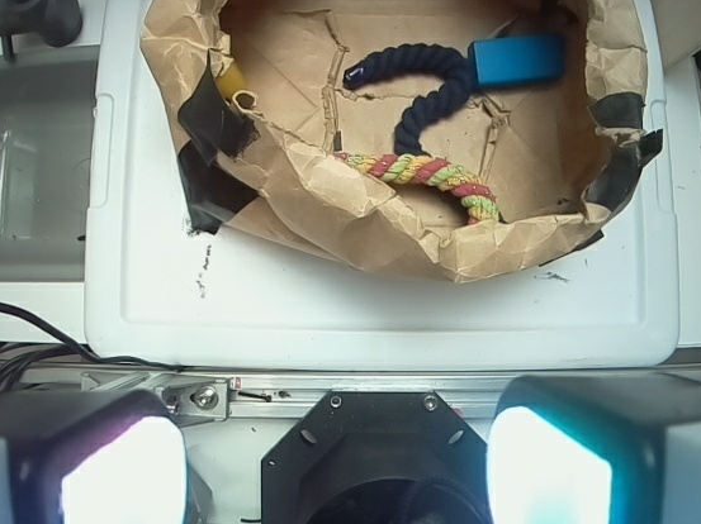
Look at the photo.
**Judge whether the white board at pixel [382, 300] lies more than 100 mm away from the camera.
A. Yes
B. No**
A

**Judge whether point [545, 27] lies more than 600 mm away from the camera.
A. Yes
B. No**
B

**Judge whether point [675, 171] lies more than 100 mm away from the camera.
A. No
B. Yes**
B

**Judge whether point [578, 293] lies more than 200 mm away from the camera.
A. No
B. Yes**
B

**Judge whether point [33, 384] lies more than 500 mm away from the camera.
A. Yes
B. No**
B

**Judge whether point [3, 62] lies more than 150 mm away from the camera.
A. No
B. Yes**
B

